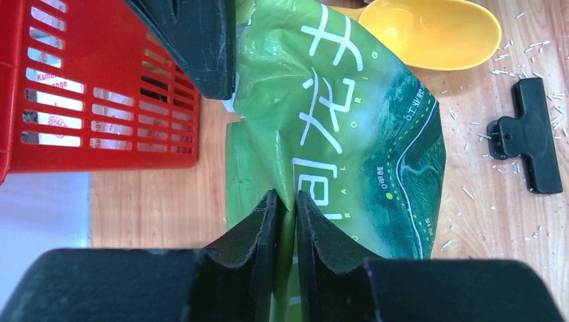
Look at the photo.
Operator: Moving the thin black clip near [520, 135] away from the photo's centre by pushing: which side is the pusher on, right or left? Format: JSON
Robot: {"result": "left"}
Operator: If an object sitting exactly at the photo's centre swapped places with the thin black clip, which way would that object move, left or right? Format: JSON
Robot: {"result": "right"}
